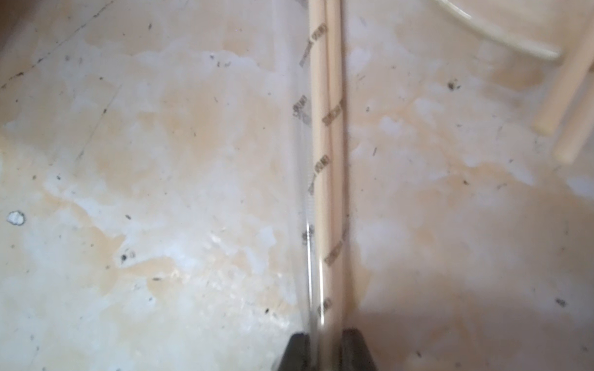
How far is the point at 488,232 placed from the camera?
0.096 metres

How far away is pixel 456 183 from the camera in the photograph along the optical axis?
9.8cm

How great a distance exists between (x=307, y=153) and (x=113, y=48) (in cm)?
8.4

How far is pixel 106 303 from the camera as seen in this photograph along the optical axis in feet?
0.403

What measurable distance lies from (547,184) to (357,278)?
0.205 ft

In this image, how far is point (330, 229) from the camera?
0.103 metres

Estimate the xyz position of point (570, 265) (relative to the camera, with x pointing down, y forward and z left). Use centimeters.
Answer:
(2.2, 9.0, -7.9)

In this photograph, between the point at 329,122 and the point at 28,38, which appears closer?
the point at 329,122

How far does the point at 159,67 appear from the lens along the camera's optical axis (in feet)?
0.402

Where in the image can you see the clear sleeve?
(298, 110)

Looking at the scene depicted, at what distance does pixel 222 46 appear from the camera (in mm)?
117

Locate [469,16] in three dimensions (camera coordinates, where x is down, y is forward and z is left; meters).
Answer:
(-0.041, 0.081, -0.045)

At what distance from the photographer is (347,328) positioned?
0.336 ft

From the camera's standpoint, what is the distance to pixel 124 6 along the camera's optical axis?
5.02 inches

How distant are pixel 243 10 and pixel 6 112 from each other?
0.103 m

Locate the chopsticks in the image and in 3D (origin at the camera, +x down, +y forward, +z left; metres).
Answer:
[327,88], at (-0.029, 0.104, -0.010)

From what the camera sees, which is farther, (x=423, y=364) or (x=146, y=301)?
(x=146, y=301)

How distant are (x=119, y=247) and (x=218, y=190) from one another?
4.1cm
